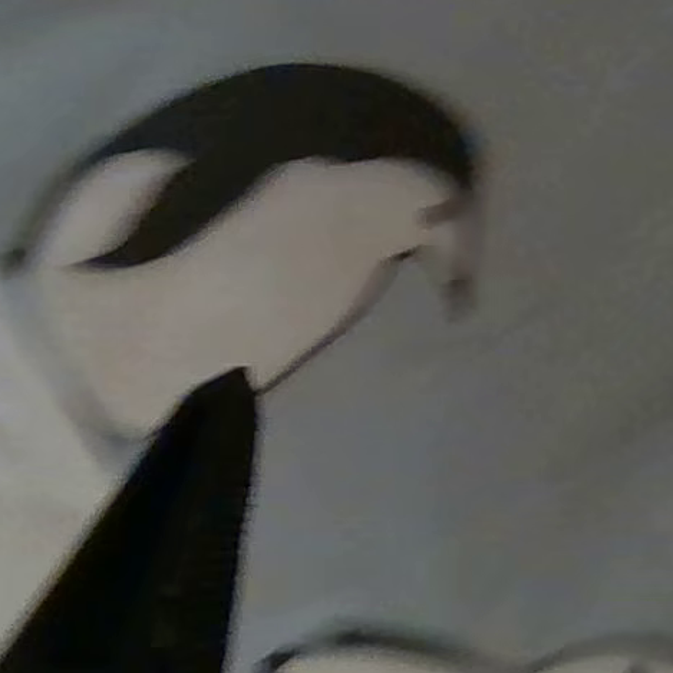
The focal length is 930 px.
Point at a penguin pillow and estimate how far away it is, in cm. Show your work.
Position in the image: (226, 233)
Endpoints: (192, 92), (307, 356)
Span in the image = √((307 - 192)² + (356 - 92)²) = 288 px
Actual span ≈ 5.4 cm
Distance from the camera = focal length × actual span / span in the image = 930 × 5.4 / 288 = 17.4 cm
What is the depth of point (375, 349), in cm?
17.3
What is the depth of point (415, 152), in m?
0.159
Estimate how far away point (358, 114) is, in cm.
16.1
